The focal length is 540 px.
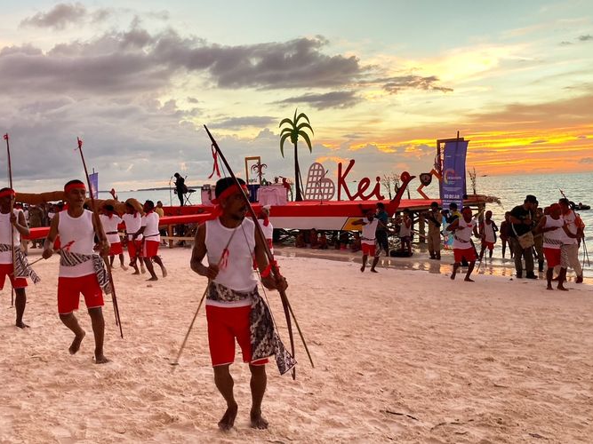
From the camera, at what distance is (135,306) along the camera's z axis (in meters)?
9.42

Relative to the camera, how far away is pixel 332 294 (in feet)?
36.7

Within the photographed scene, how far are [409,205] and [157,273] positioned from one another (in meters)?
14.7

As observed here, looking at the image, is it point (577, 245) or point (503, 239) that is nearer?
point (577, 245)

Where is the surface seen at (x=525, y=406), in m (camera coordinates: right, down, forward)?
(2.12, 1.70, 5.00)

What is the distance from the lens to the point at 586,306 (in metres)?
9.82

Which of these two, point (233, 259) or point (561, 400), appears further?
point (561, 400)

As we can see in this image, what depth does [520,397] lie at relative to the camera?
17.1ft

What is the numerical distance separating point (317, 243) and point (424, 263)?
7693 mm

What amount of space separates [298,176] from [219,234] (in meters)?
42.6

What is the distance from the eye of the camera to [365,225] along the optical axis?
14.3 meters

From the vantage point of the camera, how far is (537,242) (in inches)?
596

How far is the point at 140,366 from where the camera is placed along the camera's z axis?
233 inches

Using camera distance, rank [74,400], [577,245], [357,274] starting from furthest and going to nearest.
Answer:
[357,274] → [577,245] → [74,400]

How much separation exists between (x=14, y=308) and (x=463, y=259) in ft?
33.1

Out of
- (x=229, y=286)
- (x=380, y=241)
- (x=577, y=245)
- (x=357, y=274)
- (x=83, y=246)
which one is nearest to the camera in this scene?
(x=229, y=286)

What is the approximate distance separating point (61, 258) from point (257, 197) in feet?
78.1

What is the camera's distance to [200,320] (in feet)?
27.3

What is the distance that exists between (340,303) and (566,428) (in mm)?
5825

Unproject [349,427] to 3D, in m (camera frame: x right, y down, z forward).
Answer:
(0.44, 1.70, 4.45)

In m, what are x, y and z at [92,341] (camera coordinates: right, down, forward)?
(-2.61, 1.53, 6.86)

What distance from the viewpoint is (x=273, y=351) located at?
4018 mm

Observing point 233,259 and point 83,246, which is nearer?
point 233,259
